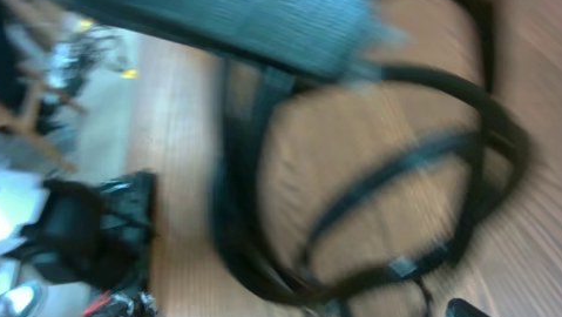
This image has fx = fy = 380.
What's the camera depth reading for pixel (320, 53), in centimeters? 6.8 centimetres
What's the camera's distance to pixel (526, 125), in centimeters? 44.4 centimetres
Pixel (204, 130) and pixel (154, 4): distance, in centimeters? 54.6 centimetres
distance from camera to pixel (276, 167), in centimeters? 52.1 centimetres
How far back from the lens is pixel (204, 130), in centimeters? 60.5 centimetres
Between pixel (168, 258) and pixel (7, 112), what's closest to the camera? pixel (168, 258)
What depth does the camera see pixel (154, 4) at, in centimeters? 6.9 centimetres
